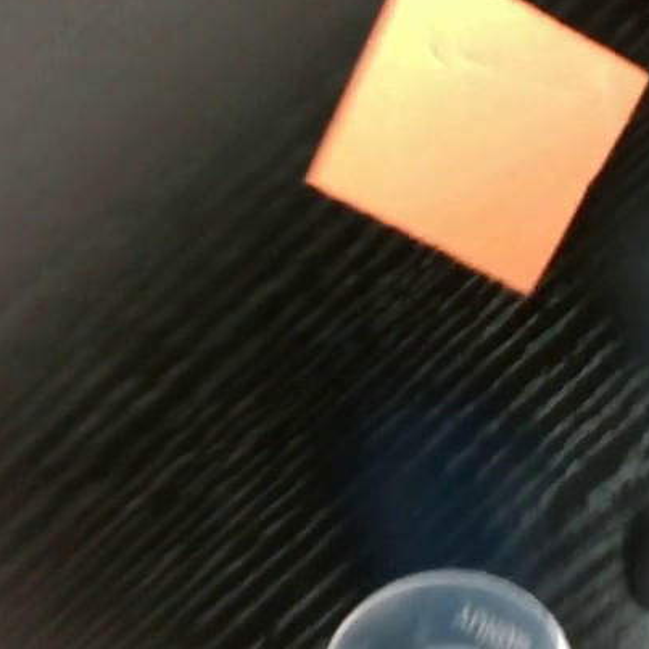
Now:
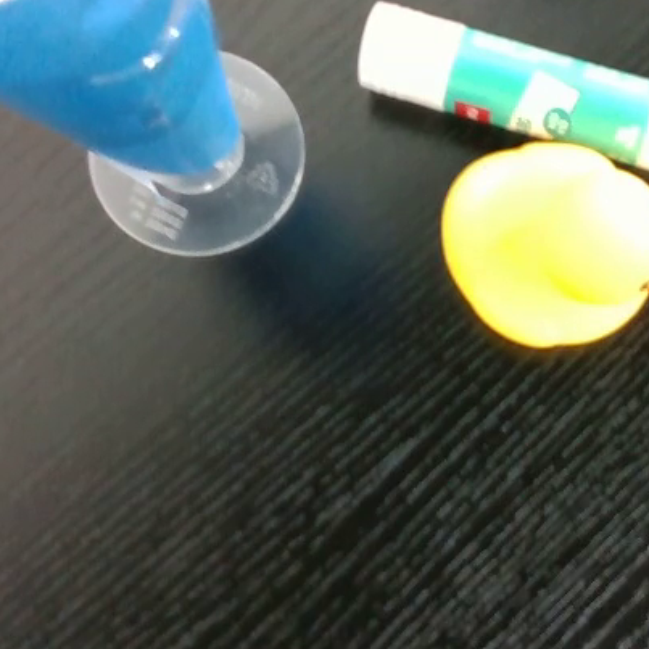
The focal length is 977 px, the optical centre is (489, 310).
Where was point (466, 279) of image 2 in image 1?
out of view
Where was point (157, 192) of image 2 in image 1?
out of view
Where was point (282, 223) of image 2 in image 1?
out of view
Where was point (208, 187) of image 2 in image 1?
out of view
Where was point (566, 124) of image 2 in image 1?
out of view
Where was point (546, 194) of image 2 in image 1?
out of view
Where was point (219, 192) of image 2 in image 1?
out of view
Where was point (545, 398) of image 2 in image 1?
out of view
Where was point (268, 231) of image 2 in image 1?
out of view
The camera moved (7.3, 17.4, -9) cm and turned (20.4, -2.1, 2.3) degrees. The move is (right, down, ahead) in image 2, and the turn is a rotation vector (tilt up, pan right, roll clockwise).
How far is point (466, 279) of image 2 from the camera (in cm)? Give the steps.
Match in image 1: out of view, so can't triangulate
Depth by eye ≈ 22.3 cm
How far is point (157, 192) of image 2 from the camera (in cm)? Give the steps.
Match in image 1: out of view, so can't triangulate
Depth by eye ≈ 23.7 cm
